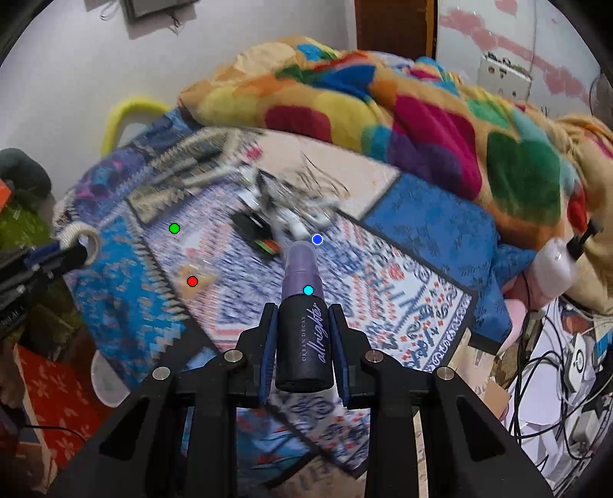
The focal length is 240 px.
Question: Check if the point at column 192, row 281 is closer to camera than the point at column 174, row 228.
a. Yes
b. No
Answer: a

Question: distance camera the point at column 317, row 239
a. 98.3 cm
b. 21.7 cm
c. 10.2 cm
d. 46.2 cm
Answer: b

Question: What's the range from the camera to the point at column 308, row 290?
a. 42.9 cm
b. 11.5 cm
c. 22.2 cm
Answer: b

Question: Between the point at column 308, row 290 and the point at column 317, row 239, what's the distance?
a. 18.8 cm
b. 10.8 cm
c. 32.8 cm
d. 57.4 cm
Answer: b

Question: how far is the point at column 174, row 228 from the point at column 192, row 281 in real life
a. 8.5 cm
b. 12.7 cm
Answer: a

